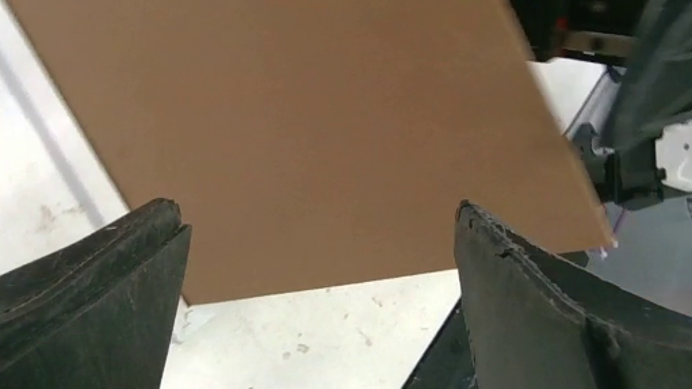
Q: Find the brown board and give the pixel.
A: (280,44)
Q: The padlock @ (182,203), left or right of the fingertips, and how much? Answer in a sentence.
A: I don't see the padlock anywhere in the frame.
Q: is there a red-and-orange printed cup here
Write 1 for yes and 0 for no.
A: 0
